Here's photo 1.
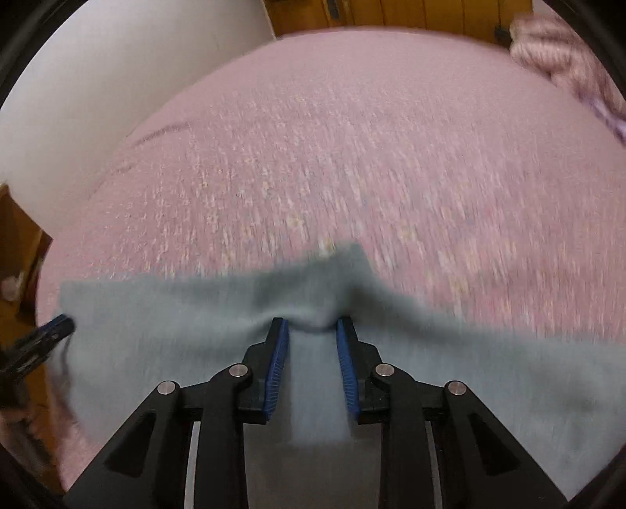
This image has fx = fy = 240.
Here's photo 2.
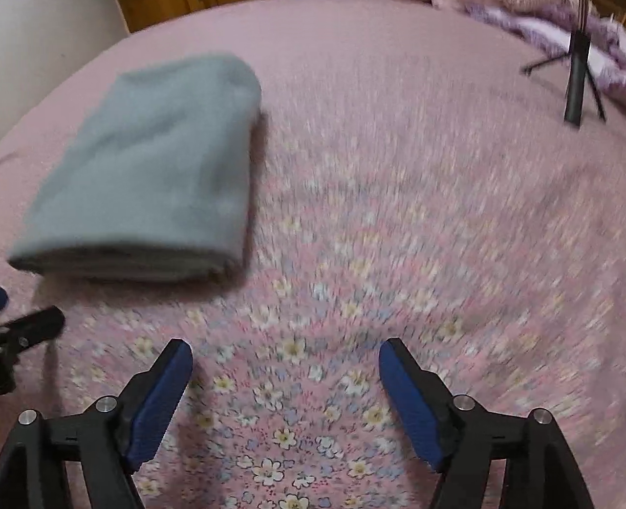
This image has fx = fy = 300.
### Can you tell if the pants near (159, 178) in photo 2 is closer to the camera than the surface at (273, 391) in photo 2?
No

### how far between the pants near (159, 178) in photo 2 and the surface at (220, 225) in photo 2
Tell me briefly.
About 1.7 inches.

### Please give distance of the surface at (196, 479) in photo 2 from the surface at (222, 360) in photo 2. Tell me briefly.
2.2 inches or so.

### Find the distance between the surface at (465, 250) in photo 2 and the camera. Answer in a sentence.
It's roughly 5.7 inches from the lens.

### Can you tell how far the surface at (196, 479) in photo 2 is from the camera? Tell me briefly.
Estimated at 3.6 inches.

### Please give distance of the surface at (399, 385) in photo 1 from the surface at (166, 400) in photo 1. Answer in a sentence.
It comes to 3.2 inches.

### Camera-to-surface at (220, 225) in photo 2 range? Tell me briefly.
Maybe 5.2 inches.

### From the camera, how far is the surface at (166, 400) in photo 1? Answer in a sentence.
Its depth is about 2.4 inches.

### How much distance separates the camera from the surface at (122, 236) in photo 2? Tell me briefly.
4.5 inches or so.

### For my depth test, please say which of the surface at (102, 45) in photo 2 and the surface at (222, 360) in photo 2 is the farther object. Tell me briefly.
The surface at (102, 45) in photo 2, by depth.

